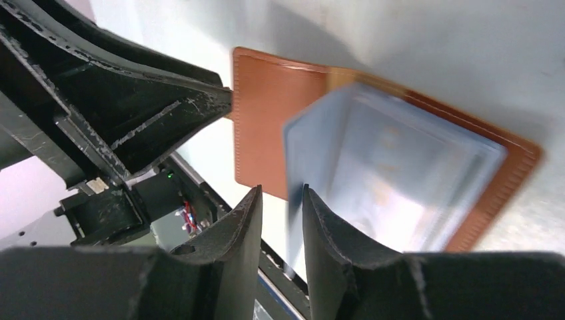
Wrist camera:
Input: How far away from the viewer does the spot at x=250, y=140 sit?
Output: 20.8 centimeters
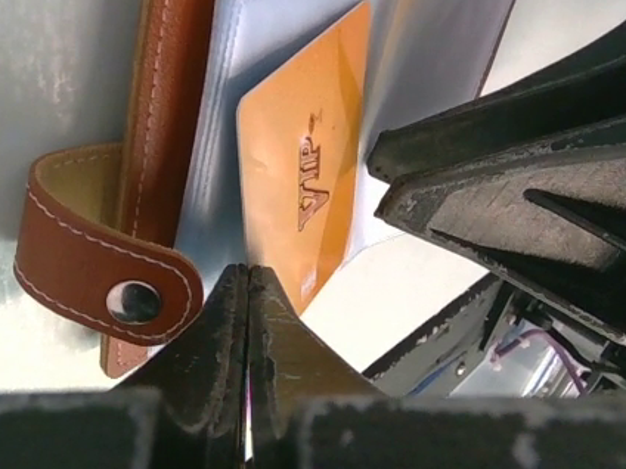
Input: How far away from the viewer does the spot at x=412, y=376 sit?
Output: 41.4 centimeters
